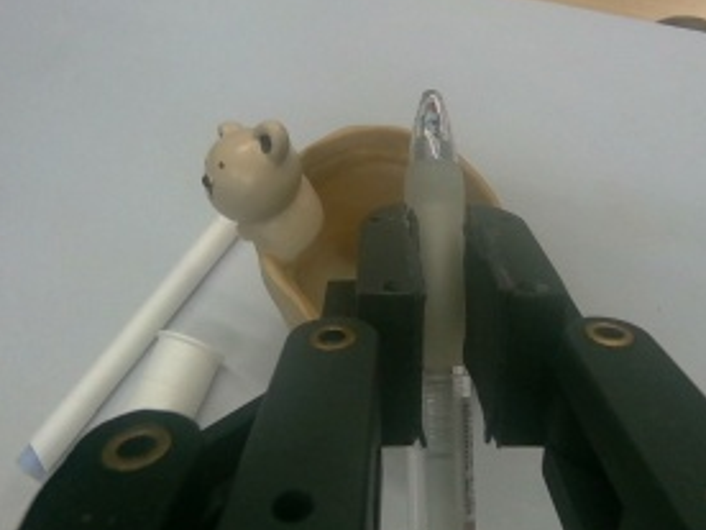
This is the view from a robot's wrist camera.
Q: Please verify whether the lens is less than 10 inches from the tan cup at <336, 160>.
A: yes
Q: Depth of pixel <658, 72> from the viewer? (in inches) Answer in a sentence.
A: From the viewpoint of this photo, pixel <658, 72> is 10.7 inches away.
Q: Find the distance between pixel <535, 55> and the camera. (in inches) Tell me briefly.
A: In camera coordinates, pixel <535, 55> has a depth of 11.6 inches.
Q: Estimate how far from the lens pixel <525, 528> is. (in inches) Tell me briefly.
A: The distance between the lens and pixel <525, 528> is 7.0 inches.
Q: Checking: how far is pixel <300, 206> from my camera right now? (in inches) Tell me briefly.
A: The range from the camera to pixel <300, 206> is 6.1 inches.
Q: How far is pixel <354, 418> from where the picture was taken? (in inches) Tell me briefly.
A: The depth at pixel <354, 418> is 2.4 inches.
